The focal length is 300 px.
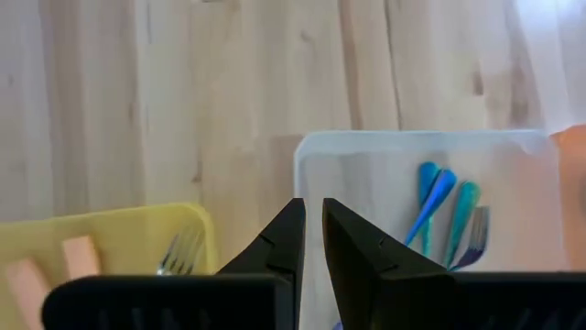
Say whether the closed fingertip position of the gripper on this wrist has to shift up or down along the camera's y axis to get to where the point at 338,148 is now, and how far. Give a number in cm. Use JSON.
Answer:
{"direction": "up", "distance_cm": 3.1}

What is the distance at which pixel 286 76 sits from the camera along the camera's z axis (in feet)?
0.85

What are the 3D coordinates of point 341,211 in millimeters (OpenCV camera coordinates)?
(16, 15, 93)

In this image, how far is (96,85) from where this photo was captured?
241mm

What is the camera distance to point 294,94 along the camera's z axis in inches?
10.17

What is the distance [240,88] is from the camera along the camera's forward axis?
25.4cm

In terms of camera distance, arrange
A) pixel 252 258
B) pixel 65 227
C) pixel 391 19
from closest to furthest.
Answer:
pixel 252 258, pixel 65 227, pixel 391 19

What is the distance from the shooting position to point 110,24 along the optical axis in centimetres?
24.6

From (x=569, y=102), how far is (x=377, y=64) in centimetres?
19.4

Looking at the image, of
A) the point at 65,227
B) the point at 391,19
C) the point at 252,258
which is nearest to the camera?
the point at 252,258

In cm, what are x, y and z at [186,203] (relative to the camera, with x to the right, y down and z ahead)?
(-8.6, 3.2, 24.3)

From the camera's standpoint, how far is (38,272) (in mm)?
222

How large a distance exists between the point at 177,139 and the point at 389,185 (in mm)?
185

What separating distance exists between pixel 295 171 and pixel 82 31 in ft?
0.69

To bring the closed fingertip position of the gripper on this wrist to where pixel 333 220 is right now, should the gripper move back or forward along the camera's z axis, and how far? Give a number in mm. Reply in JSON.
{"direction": "back", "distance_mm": 20}

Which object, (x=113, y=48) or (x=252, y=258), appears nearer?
(x=252, y=258)

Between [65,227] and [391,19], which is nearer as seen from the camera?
[65,227]

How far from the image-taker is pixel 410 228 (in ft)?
0.85

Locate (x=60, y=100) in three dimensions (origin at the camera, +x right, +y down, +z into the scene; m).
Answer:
(-0.186, -0.050, 0.238)

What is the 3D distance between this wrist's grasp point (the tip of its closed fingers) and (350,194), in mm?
153

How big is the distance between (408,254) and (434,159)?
8.91 inches

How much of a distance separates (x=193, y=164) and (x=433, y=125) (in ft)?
0.70

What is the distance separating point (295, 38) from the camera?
0.859 feet

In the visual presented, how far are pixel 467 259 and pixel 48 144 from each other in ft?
1.17

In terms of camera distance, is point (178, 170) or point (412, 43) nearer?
point (178, 170)

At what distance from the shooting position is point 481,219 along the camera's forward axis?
0.26 m

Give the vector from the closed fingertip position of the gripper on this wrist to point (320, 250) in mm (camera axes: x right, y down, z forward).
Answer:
(14, 55, 141)
